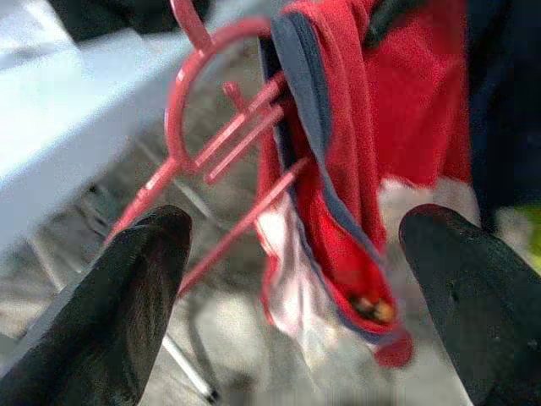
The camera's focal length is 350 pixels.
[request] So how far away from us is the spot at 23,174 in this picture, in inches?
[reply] 8.9 in
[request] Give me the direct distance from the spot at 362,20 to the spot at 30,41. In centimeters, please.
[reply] 42.3 cm
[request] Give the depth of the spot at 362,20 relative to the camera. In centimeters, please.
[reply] 18.8 cm
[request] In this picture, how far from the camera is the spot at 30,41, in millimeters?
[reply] 415 mm
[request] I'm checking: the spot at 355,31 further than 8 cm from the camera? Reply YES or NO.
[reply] YES
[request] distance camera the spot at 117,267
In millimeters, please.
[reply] 63 mm
